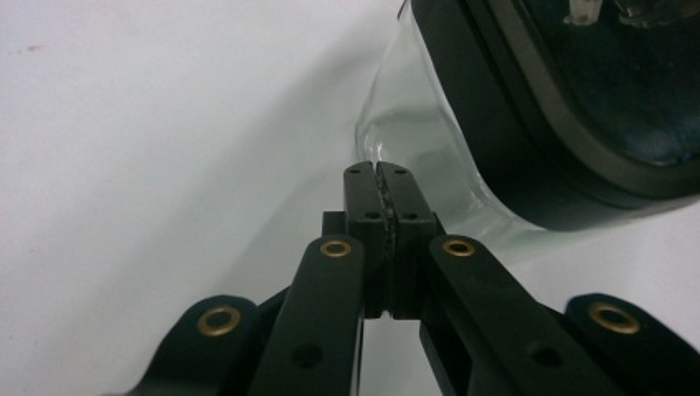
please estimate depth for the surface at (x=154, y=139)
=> 12.9 cm
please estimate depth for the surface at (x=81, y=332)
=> 10.4 cm
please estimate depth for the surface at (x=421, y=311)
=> 8.5 cm
